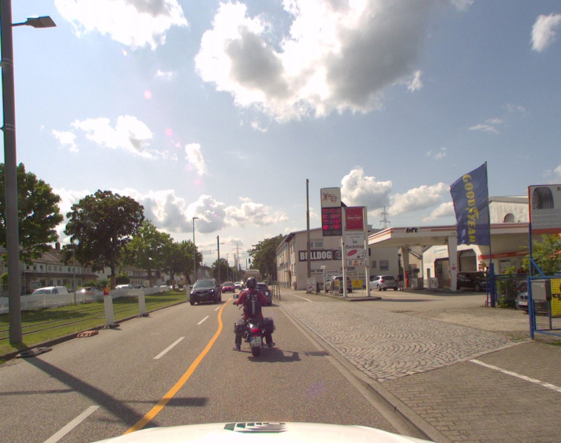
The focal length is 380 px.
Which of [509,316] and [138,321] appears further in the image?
[138,321]

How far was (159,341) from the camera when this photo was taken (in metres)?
9.31

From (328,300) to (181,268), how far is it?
173 feet

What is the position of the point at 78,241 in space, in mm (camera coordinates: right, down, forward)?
(-23071, 2234, 41072)

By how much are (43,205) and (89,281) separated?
1864 inches

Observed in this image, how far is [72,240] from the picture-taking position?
39.4m

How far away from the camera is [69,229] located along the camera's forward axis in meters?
38.2

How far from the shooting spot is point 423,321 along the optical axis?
38.1 ft

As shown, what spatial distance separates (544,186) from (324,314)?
28.5 feet

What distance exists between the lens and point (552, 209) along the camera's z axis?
8.50m

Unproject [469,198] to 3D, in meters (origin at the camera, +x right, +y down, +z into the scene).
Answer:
(8.06, -0.86, 17.37)

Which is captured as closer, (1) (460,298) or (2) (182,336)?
(2) (182,336)

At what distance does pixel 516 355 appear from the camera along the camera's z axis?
6540 millimetres

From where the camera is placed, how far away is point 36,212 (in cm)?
2286

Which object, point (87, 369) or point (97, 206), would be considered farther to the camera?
point (97, 206)

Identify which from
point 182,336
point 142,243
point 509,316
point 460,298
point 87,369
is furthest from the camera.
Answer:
point 142,243

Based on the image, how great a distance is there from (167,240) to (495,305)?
166 feet

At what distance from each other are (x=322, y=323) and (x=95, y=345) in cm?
709

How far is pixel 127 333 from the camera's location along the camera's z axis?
1142 centimetres

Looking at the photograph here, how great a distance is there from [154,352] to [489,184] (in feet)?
50.1

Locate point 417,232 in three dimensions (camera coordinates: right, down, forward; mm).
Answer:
(10003, 949, 29090)

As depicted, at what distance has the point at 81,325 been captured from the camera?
542 inches

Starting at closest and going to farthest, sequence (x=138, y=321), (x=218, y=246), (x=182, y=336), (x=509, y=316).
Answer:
(x=182, y=336) → (x=509, y=316) → (x=138, y=321) → (x=218, y=246)
